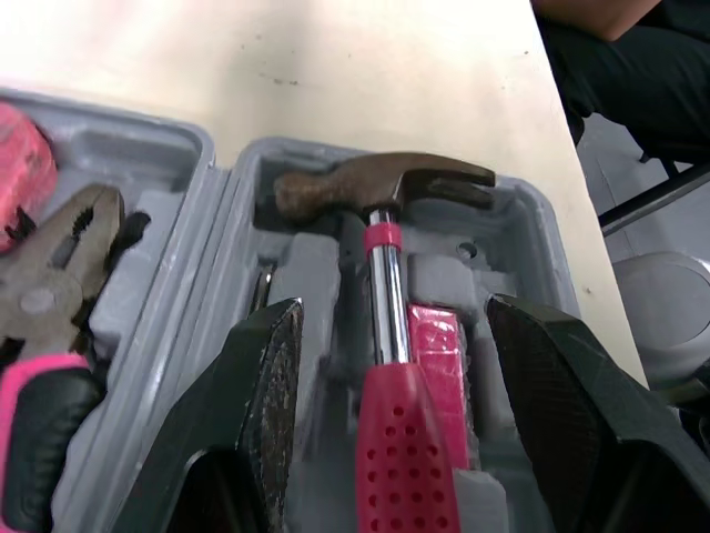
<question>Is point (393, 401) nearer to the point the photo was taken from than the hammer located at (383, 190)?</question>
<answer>Yes</answer>
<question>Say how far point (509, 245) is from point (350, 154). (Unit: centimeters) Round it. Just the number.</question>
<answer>7</answer>
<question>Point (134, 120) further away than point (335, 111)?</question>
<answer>No</answer>
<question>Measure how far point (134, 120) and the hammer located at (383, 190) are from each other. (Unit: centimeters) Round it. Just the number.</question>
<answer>9</answer>
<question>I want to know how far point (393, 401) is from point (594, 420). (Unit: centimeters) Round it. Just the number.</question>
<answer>5</answer>
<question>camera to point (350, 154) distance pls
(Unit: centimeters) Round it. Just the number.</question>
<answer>16</answer>
